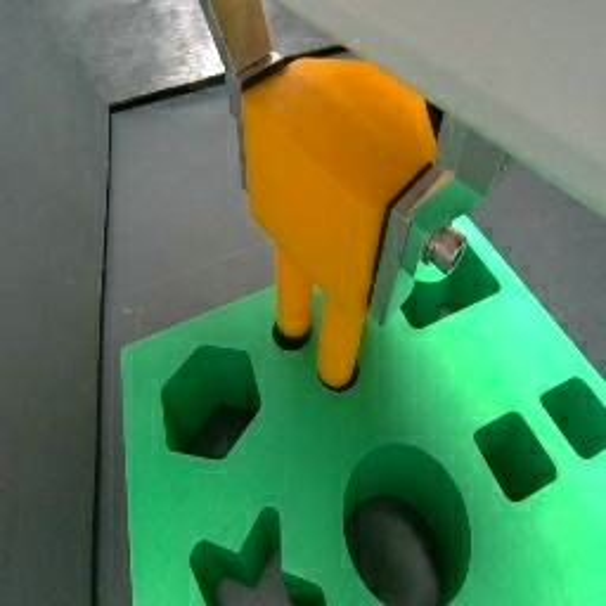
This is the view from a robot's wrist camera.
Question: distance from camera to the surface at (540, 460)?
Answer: approx. 170 mm

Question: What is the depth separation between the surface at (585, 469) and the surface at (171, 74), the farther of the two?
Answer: approx. 302 mm

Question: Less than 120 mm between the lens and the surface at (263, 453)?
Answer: no

